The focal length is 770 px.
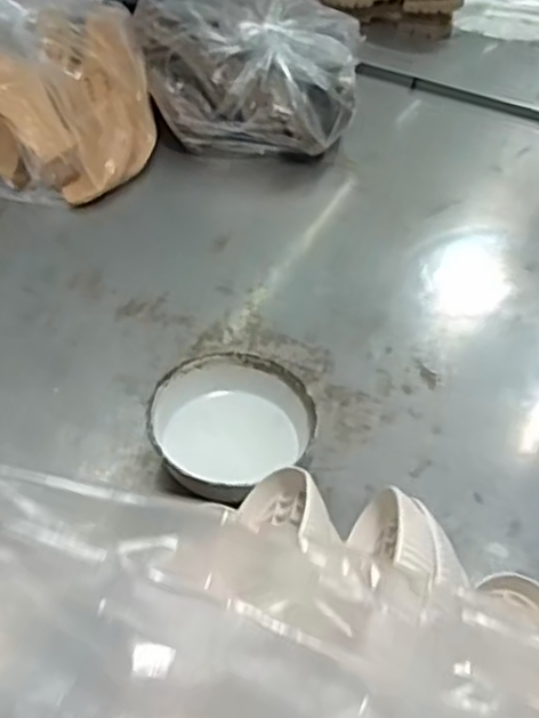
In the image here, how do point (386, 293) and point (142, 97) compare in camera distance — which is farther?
point (142, 97)

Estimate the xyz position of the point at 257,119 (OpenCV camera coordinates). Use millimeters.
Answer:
(-16, -320, 1022)

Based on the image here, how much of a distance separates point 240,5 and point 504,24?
0.508 m

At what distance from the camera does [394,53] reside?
1.279m

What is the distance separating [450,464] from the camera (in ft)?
2.437

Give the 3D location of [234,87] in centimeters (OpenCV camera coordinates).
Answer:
(-4.7, -36.3, 102.0)

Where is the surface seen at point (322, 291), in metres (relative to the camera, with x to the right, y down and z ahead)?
(0.061, -0.078, 0.897)

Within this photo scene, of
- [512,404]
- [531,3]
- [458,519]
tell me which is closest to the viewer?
[458,519]

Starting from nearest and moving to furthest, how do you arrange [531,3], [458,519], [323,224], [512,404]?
[458,519] < [512,404] < [323,224] < [531,3]

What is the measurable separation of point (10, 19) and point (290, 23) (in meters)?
0.381

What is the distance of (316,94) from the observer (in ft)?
3.573

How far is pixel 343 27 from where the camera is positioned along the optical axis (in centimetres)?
108.2

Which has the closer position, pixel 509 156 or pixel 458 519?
pixel 458 519

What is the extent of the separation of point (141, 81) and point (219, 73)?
0.123 metres

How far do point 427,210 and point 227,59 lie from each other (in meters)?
0.334

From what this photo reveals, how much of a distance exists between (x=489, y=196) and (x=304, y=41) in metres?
0.322

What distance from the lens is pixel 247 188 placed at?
1.038 metres

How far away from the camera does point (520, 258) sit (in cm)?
96.9

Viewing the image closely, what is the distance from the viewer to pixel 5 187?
1004mm

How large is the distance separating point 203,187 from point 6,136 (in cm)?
27.7

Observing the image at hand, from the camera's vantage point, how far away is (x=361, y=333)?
84.4 cm

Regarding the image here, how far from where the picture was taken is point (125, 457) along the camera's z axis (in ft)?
2.413

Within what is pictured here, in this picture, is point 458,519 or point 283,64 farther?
point 283,64
